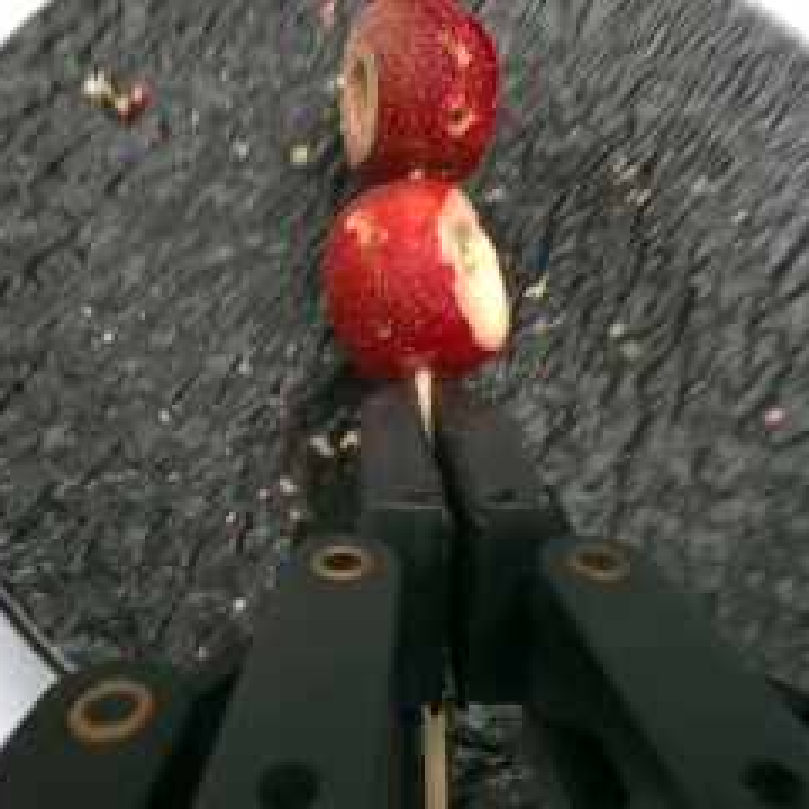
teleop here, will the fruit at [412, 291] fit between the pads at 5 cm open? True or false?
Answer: true
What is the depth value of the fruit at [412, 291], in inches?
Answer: I'd estimate 3.9 in.
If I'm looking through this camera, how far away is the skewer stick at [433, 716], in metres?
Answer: Around 0.086 m.
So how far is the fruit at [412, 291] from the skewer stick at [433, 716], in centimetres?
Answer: Looks like 5.4 cm.
